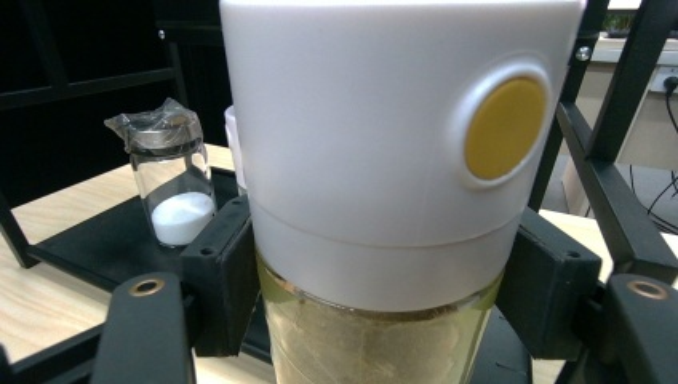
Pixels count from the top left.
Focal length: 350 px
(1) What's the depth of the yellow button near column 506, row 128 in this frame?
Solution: 1.5 inches.
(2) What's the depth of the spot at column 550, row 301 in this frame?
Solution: 2.6 inches.
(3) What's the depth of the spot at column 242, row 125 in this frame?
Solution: 2.0 inches.
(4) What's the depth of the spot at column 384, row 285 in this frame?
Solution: 2.0 inches.
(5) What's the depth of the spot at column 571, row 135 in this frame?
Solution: 7.6 inches.
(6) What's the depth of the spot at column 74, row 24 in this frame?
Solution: 29.2 inches.
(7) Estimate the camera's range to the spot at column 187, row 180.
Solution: 11.1 inches.
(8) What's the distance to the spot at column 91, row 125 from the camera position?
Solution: 33.3 inches.
